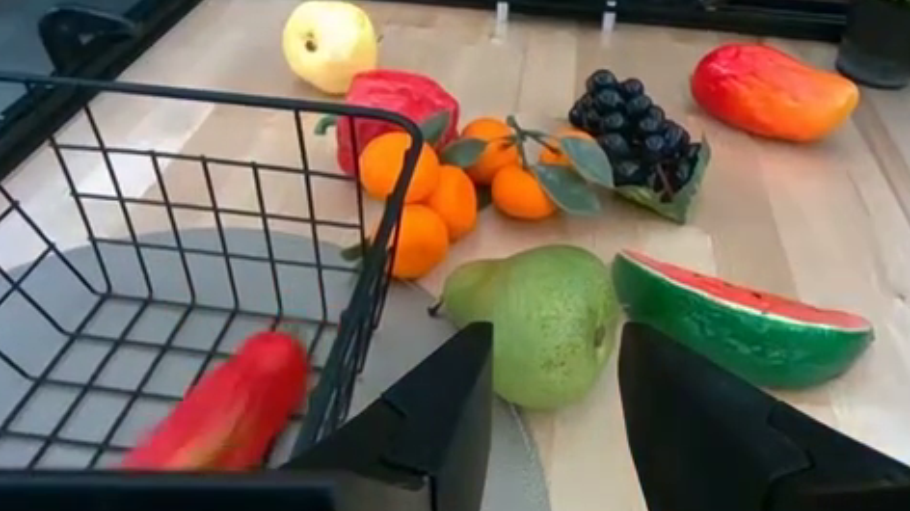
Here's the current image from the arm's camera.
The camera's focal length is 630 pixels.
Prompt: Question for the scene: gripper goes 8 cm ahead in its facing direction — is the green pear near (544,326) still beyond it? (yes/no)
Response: yes

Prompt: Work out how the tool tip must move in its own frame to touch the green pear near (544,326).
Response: right: 1.0 cm, then down: 7.3 cm, then forward: 15.3 cm

